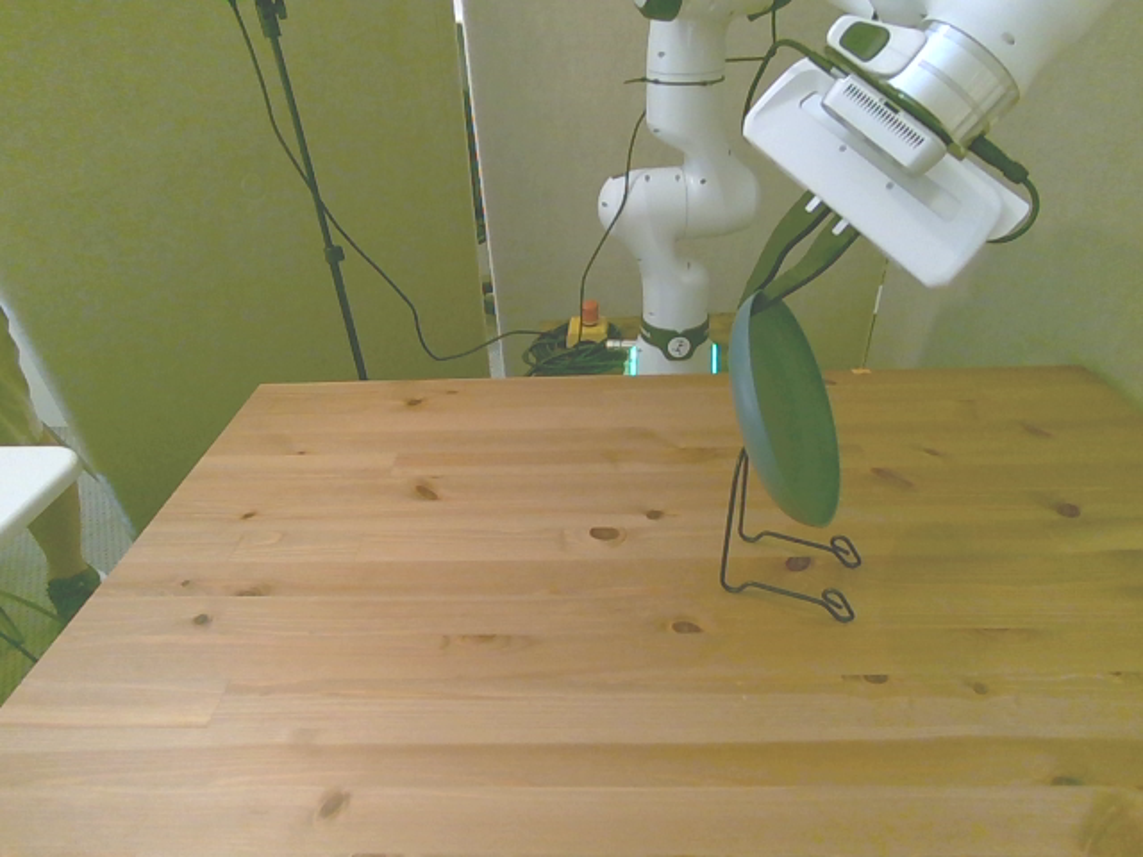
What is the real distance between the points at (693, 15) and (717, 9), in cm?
2.8
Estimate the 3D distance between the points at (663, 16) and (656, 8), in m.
0.021
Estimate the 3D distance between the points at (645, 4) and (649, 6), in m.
0.005
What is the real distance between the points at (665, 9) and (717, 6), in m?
0.064
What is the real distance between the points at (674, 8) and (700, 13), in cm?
4.0
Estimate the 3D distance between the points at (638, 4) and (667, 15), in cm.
3.7
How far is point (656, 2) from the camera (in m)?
0.818
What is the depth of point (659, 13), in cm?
83.4
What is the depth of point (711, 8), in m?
0.837
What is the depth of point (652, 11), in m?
0.832
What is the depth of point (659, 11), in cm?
83.1
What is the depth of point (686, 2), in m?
0.822
